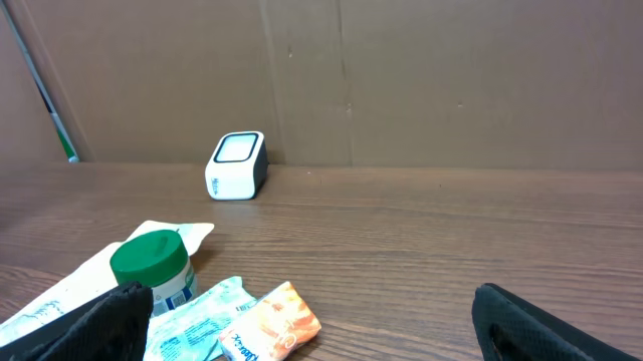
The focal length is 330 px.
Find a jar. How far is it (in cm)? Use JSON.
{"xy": [151, 260], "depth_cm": 29.8}
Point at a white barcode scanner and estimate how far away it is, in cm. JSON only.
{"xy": [237, 164], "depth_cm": 56.2}
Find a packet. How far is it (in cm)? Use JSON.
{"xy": [277, 326], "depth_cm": 27.4}
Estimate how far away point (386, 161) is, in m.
0.634
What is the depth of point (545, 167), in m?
0.543
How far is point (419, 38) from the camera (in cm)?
52.3
